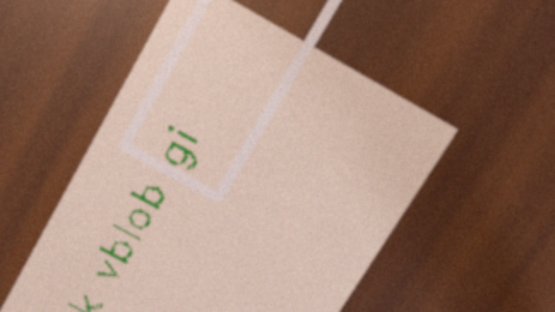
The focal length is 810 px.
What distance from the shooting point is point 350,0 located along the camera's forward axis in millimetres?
105

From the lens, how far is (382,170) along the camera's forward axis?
0.112 meters

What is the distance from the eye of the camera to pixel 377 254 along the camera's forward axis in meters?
0.115

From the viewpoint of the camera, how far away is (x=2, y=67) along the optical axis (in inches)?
4.23
